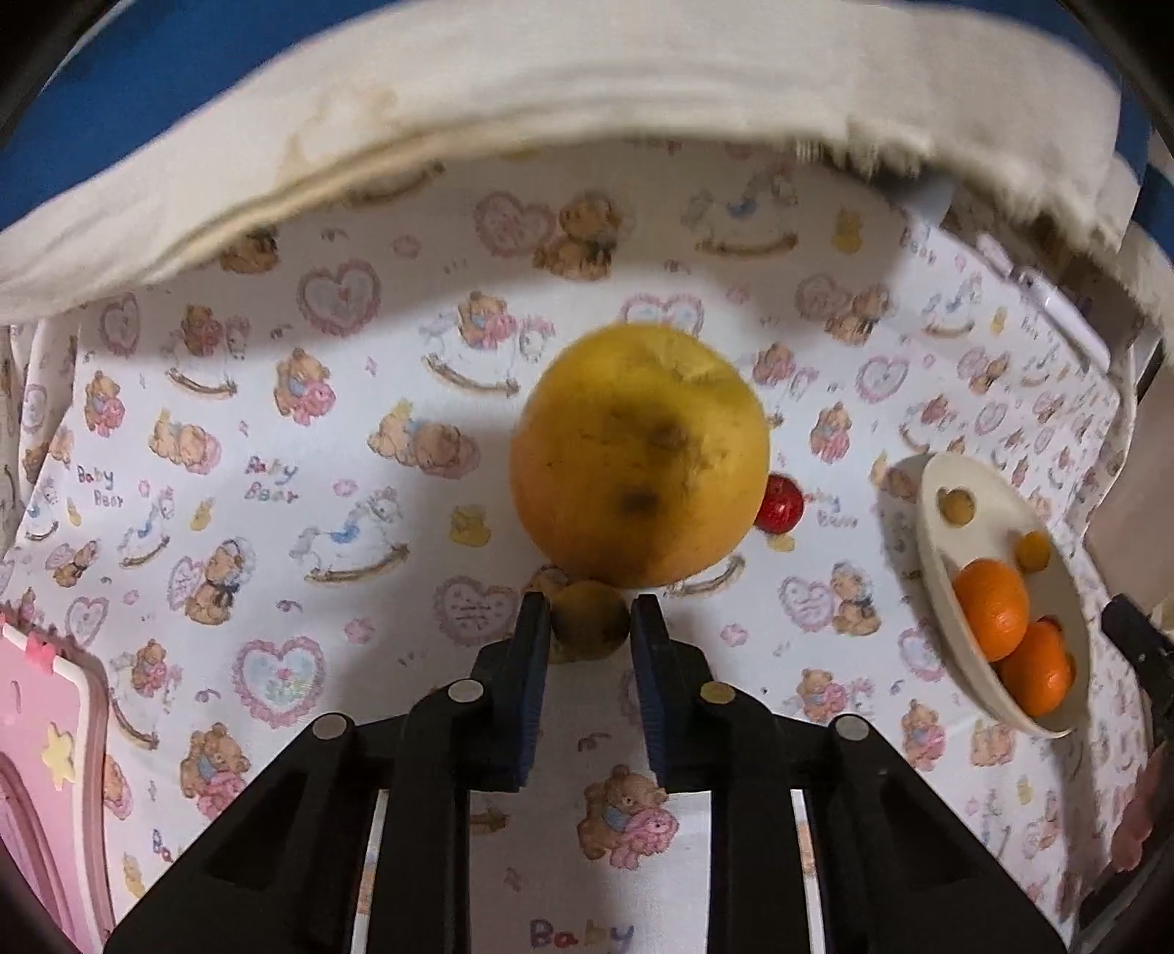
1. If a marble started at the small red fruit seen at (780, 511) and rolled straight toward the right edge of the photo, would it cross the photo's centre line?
no
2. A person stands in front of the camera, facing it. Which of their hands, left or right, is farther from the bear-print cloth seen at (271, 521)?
left
